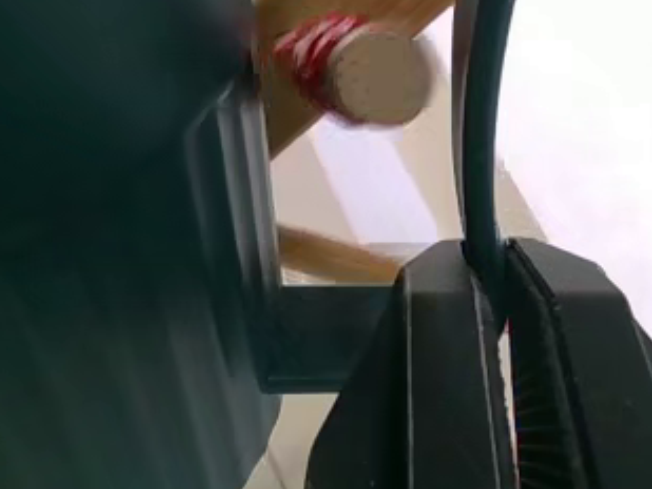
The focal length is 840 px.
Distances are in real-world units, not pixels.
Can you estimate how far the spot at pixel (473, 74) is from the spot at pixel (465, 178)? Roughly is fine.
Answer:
A string stretched from the spot at pixel (465, 178) to the spot at pixel (473, 74) would measure 1 cm.
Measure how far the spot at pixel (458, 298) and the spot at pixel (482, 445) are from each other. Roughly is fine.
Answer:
The spot at pixel (458, 298) and the spot at pixel (482, 445) sit about 2 cm from each other.
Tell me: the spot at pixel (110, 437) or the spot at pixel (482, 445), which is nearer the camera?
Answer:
The nearer to the camera, of the spot at pixel (110, 437) and the spot at pixel (482, 445), is the spot at pixel (482, 445).
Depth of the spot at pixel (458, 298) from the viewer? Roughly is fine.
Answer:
Seen from the camera, the spot at pixel (458, 298) lies at a depth of 8 cm.
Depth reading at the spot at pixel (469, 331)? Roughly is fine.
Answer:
The spot at pixel (469, 331) has a depth from the camera of 8 cm.
